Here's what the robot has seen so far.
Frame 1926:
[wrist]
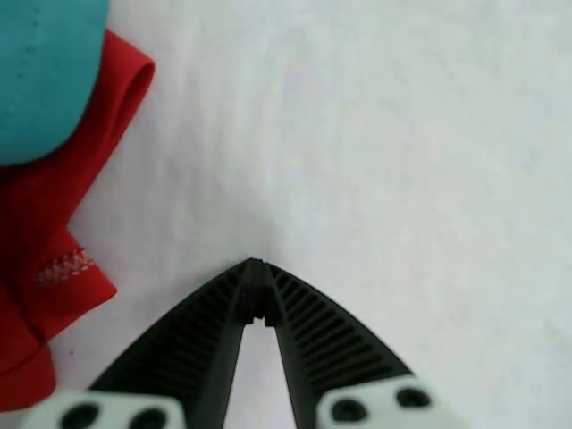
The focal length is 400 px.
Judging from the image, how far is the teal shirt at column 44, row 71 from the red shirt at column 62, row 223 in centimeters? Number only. 4.4
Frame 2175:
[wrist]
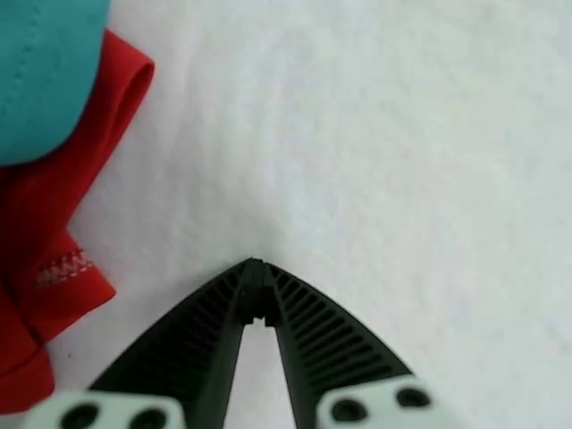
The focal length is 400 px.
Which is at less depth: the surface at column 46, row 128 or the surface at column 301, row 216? surface at column 46, row 128
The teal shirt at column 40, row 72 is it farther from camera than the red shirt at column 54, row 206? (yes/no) No
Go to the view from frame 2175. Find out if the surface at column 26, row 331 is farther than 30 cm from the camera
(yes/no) No
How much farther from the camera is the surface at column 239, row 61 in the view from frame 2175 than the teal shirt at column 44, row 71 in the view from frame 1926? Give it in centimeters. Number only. 3.0
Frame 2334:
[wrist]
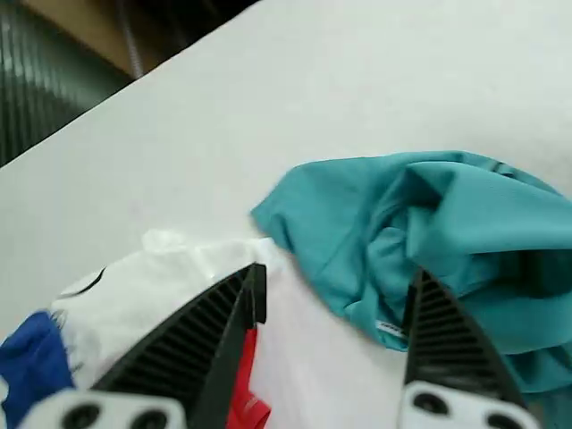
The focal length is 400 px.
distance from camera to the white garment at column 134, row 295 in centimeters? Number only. 36.0
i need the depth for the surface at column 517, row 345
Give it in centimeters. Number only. 24.5
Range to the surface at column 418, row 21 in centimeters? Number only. 36.8
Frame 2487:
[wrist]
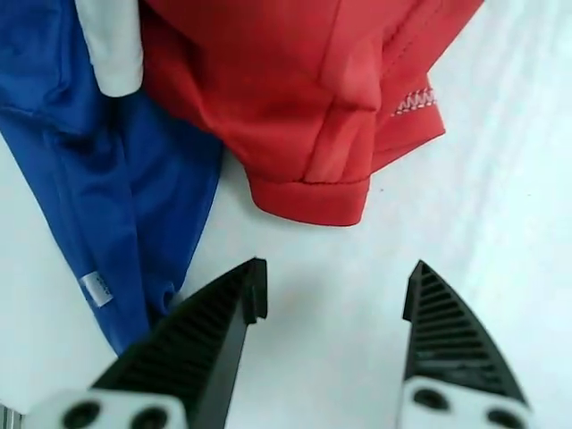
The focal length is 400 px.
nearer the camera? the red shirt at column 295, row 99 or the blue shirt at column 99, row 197 red shirt
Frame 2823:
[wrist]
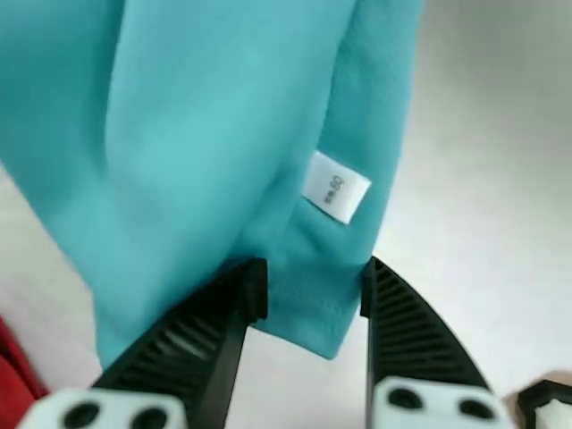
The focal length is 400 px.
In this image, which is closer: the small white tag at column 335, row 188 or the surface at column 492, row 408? surface at column 492, row 408
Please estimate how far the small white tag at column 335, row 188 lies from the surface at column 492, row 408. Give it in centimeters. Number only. 7.7
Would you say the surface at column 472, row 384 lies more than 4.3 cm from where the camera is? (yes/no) Yes
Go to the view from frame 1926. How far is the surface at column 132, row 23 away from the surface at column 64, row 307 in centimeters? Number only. 8.1
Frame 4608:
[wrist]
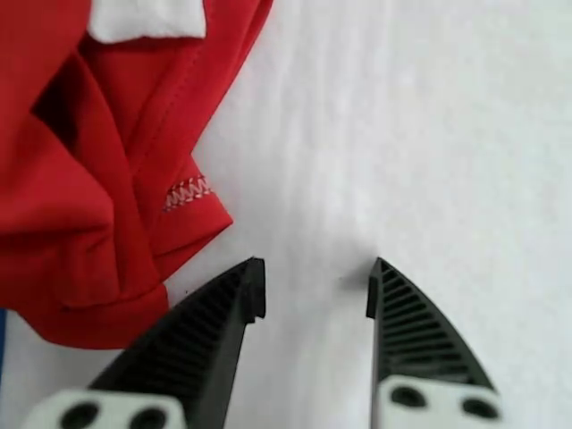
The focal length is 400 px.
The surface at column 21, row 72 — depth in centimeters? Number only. 7.2
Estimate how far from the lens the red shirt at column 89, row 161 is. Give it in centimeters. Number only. 10.8
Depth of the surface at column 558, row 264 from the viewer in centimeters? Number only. 11.4
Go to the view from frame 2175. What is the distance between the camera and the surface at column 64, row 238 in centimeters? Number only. 11.0
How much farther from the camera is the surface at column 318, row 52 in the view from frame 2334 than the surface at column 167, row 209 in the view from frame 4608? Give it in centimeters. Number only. 27.9
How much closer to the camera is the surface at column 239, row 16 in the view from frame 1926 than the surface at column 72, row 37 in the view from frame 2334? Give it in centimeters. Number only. 91.2
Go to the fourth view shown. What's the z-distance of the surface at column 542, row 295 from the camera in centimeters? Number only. 15.0
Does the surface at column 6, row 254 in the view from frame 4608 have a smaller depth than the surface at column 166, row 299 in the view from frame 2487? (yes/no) Yes
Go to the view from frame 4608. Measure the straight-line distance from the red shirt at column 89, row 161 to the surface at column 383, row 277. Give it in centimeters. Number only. 8.6
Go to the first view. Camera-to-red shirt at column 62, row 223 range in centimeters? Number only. 10.8
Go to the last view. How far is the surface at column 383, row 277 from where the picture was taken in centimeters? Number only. 11.3
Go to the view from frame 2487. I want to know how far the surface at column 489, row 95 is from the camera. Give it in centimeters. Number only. 14.7
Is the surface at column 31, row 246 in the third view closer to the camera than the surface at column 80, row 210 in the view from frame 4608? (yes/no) No
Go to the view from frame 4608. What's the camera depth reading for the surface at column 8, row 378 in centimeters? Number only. 15.6
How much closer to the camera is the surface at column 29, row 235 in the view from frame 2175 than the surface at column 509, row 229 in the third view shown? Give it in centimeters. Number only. 12.9
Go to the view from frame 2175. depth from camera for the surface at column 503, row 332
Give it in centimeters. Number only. 12.2
